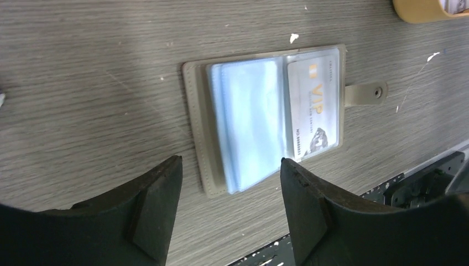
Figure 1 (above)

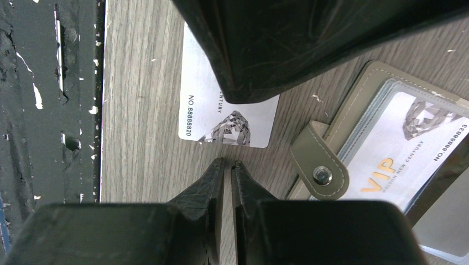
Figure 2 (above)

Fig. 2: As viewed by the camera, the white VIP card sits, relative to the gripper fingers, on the right.
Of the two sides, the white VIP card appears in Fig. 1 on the right.
